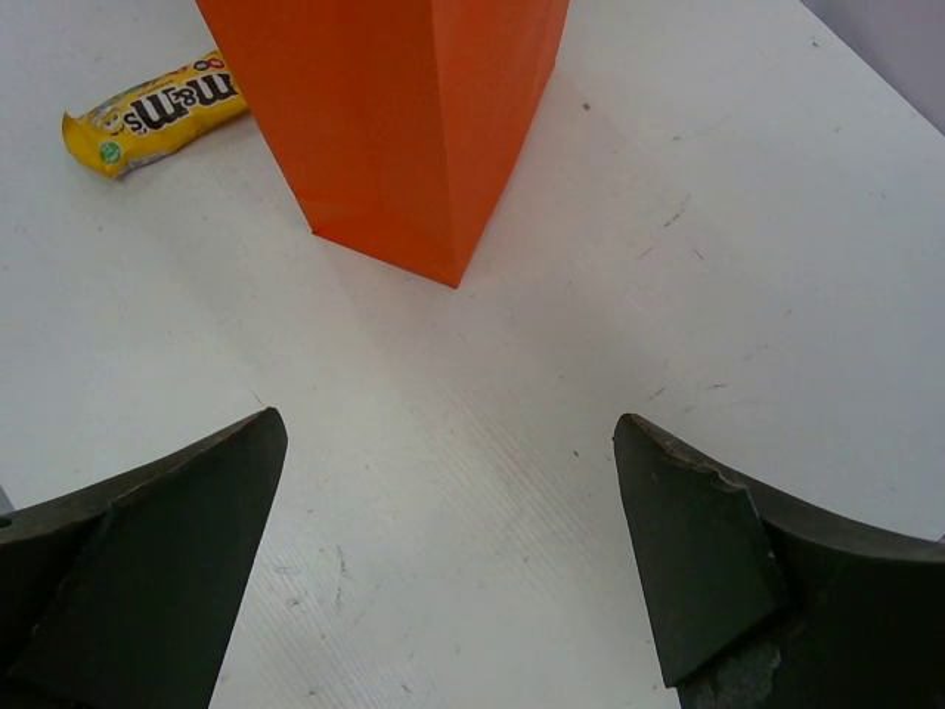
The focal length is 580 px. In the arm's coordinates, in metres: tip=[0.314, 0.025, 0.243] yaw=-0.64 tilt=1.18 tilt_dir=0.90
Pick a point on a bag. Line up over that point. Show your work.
Bag: pixel (392, 107)
Spot straight below the gripper: (437, 492)
Offset right in the picture ≈ -0.025 m
Offset up in the picture ≈ 0.149 m
Picture right, in the arm's axes = (cos(yaw), sin(yaw)) = (cos(-0.64), sin(-0.64)) = (0.802, -0.597)
Picture up, in the arm's axes = (-sin(yaw), cos(yaw)) = (0.597, 0.802)
Move = offset right × picture right + offset up × picture up = -0.025 × (0.802, -0.597) + 0.149 × (0.597, 0.802) = (0.069, 0.134) m
New position = tip + move = (0.314, 0.025) + (0.069, 0.134) = (0.383, 0.159) m
Length of the move = √(0.069² + 0.134²) = 0.151 m
Lined up to begin with (within 0.02 m)? 0.151 ≥ 0.02, so no
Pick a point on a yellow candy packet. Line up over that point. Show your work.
Yellow candy packet: pixel (152, 118)
Spot straight below the gripper: (437, 492)
Offset right in the picture ≈ -0.206 m
Offset up in the picture ≈ 0.251 m
Picture right, in the arm's axes = (cos(yaw), sin(yaw)) = (cos(-0.64), sin(-0.64)) = (0.802, -0.597)
Picture up, in the arm's axes = (-sin(yaw), cos(yaw)) = (0.597, 0.802)
Move = offset right × picture right + offset up × picture up = -0.206 × (0.802, -0.597) + 0.251 × (0.597, 0.802) = (-0.015, 0.324) m
New position = tip + move = (0.314, 0.025) + (-0.015, 0.324) = (0.299, 0.349) m
Length of the move = √((-0.015)² + 0.324²) = 0.324 m
Lined up to begin with (within 0.02 m)? 0.324 ≥ 0.02, so no
